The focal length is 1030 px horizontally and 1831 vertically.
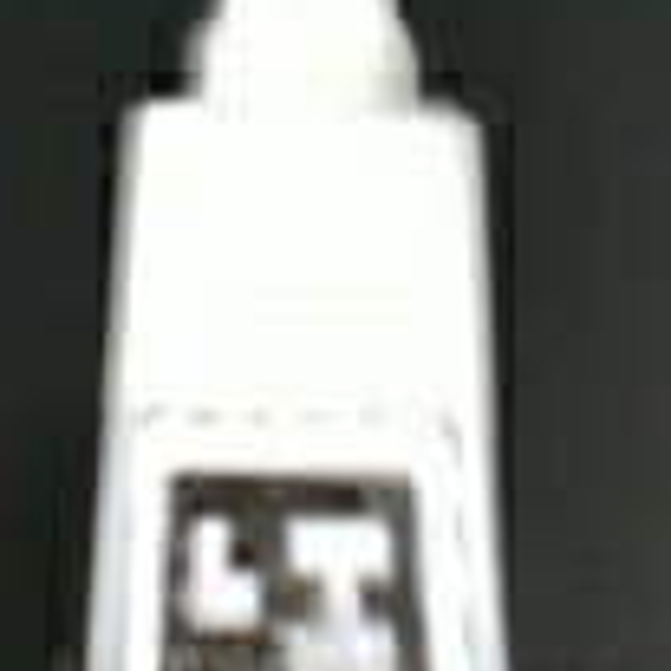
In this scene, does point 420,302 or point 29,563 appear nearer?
point 420,302

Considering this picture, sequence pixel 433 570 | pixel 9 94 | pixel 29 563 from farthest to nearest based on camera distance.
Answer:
pixel 9 94 → pixel 29 563 → pixel 433 570

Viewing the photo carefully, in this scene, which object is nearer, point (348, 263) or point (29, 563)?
point (348, 263)

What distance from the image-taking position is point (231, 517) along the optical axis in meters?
0.080

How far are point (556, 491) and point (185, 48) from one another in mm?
57

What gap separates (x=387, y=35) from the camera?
0.352 feet

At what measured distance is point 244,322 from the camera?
8.6 cm

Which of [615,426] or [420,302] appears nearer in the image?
[420,302]

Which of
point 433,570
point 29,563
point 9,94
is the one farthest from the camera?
point 9,94

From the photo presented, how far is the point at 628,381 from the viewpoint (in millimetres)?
124

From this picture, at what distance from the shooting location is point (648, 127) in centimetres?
13.7

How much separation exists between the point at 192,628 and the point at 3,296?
55mm

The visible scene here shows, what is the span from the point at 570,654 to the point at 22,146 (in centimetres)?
7.4

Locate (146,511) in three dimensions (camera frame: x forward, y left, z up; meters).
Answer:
(0.080, 0.015, -0.008)

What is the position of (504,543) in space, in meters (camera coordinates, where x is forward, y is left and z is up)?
(0.116, -0.018, -0.013)

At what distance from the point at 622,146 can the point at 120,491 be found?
7.9 cm

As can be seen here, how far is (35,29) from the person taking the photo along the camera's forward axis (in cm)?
13.5

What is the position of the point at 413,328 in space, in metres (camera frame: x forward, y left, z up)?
(0.087, -0.006, 0.000)

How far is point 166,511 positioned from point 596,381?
0.061m

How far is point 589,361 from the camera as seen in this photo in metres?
0.124

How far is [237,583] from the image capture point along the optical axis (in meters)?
0.078

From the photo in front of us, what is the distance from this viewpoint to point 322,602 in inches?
3.08

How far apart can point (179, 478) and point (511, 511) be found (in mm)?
48
